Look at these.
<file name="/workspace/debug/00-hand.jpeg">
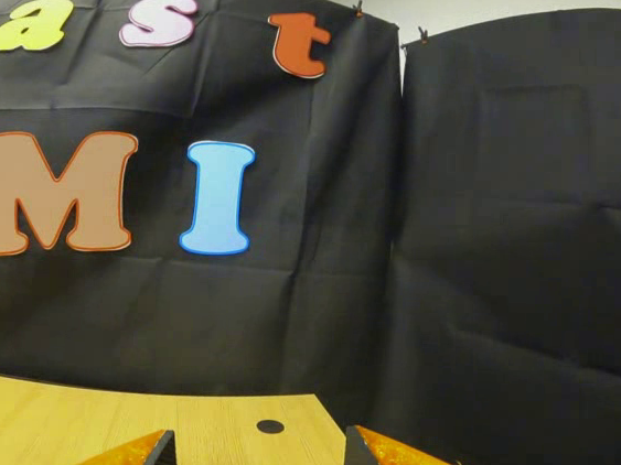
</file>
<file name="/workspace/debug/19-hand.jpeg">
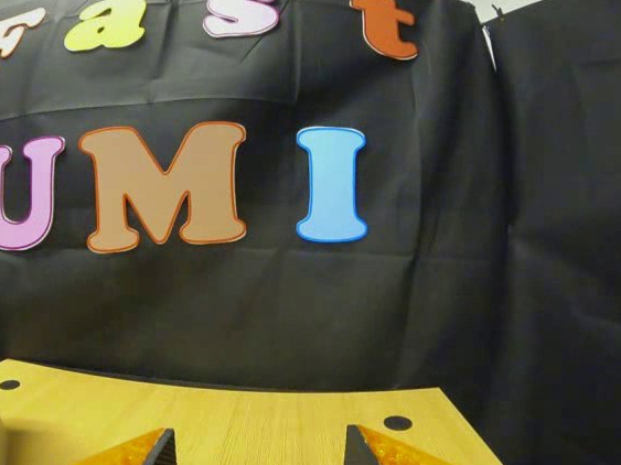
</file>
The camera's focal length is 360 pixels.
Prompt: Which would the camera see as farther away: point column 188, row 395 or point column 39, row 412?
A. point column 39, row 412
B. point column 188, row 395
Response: B. point column 188, row 395

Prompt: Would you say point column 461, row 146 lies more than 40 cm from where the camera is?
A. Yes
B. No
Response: A. Yes

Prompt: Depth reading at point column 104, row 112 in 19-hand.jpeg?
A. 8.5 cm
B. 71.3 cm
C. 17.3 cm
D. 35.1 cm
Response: B. 71.3 cm

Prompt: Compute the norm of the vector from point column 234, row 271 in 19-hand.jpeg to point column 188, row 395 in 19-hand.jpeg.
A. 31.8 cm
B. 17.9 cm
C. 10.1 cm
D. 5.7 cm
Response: A. 31.8 cm

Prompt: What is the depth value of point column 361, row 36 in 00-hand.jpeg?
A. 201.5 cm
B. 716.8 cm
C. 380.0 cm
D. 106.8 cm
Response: D. 106.8 cm

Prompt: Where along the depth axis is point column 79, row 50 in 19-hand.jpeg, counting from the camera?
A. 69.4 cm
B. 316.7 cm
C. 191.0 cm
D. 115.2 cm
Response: A. 69.4 cm

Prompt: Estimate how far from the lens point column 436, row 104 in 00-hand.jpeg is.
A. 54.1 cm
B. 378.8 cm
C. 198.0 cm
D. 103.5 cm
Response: D. 103.5 cm

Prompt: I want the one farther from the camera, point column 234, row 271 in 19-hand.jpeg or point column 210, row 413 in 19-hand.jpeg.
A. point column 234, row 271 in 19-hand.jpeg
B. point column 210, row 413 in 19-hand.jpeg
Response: A. point column 234, row 271 in 19-hand.jpeg

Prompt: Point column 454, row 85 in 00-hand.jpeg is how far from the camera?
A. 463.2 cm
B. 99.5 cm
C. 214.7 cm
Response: B. 99.5 cm

